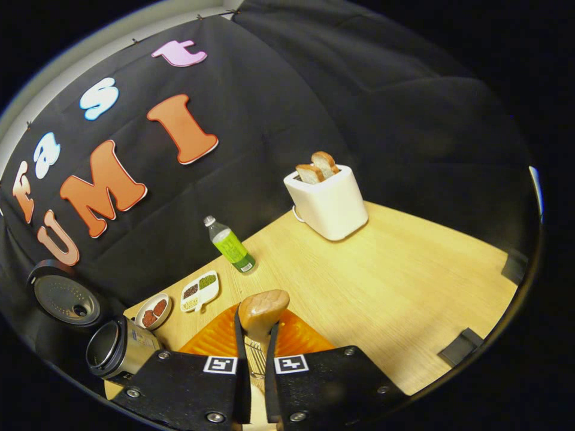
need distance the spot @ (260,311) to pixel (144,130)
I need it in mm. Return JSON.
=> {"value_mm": 759}
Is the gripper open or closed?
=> The gripper looks closed, or nearly so, with its fingers close together.
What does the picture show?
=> A fisheye view of a gripper over a wooden table with a white toaster holding bread, a green-labelled bottle, small dishes of food and a lidded container, in front of a black cloth with colourful letters.
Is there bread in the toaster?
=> Yes, it's sticking out the top.
